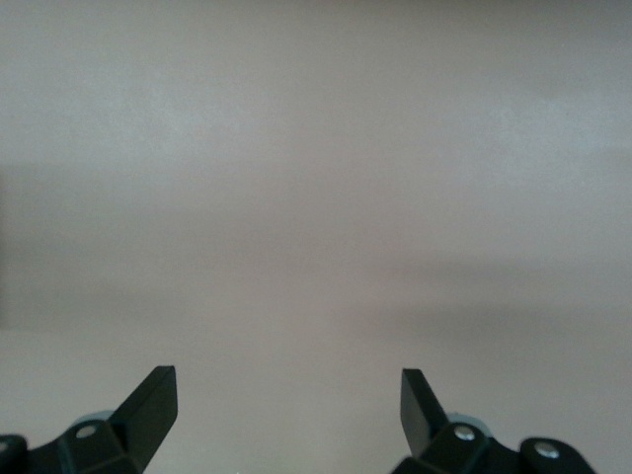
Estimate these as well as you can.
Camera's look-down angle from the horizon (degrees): 81
